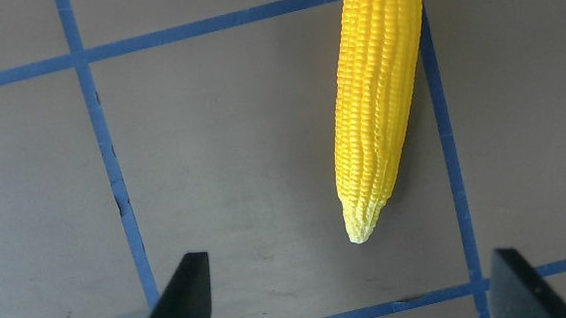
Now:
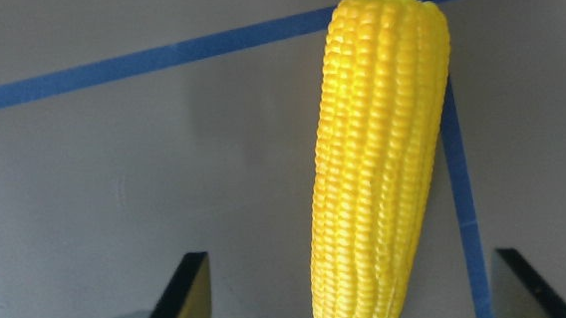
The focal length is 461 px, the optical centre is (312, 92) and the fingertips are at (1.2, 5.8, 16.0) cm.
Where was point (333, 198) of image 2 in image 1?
[347, 100]
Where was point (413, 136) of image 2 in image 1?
[396, 58]
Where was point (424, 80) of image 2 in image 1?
[402, 22]
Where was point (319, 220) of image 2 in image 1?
[339, 118]
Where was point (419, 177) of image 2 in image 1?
[401, 86]
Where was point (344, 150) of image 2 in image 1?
[353, 68]
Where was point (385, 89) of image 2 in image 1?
[377, 28]
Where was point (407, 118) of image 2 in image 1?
[392, 46]
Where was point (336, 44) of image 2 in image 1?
[348, 3]
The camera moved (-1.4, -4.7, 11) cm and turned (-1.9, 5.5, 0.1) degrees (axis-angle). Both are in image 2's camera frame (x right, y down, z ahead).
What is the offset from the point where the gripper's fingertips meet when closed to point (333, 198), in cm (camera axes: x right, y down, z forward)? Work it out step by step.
Same point in image 1: (347, 100)
Lens distortion: small
With the camera's turn undone = (347, 100) rotated by (1.9, -5.5, -0.1) degrees = (303, 85)
Shift in y = 85 − 198 = -113 px
Pixels from centre = 85 − 92 = -7 px
Depth = (focal length × move down − pixels from centre × move ahead) ÷ shift = (461 × (-4.7) − (-7) × 11) ÷ (-113) = (-2166.7 − (-77)) ÷ (-113) = -2089.7 ÷ (-113) = 18.5 cm
Right of the camera = (x − centre x) × depth ÷ focal length = (333 − 312) × 18.5 ÷ 461 = 0.8 cm
Down from the camera = (y − centre y) × depth ÷ focal length = (198 − 92) × 18.5 ÷ 461 = 4.3 cm
From the fingertips = (right, down, depth) − fingertips = (0.8, 4.3, 18.5) − (1.2, 5.8, 16.0) = (-0.4, -1.5, 2.5) cm
Between the fingers? no
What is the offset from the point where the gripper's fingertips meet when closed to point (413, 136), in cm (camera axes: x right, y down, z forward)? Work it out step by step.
Same point in image 1: (396, 58)
Lens distortion: small
With the camera's turn undone = (396, 58) rotated by (1.9, -5.5, -0.1) degrees = (351, 43)
Shift in y = 43 − 136 = -93 px
Pixels from centre = 43 − 92 = -49 px
Depth = (focal length × move down − pixels from centre × move ahead) ÷ shift = (461 × (-4.7) − (-49) × 11) ÷ (-93) = (-2166.7 − (-539)) ÷ (-93) = -1627.7 ÷ (-93) = 17.5 cm
Right of the camera = (x − centre x) × depth ÷ focal length = (413 − 312) × 17.5 ÷ 461 = 3.8 cm
Down from the camera = (y − centre y) × depth ÷ focal length = (136 − 92) × 17.5 ÷ 461 = 1.7 cm
From the fingertips = (right, down, depth) − fingertips = (3.8, 1.7, 17.5) − (1.2, 5.8, 16.0) = (2.6, -4.1, 1.5) cm
Between the fingers? no
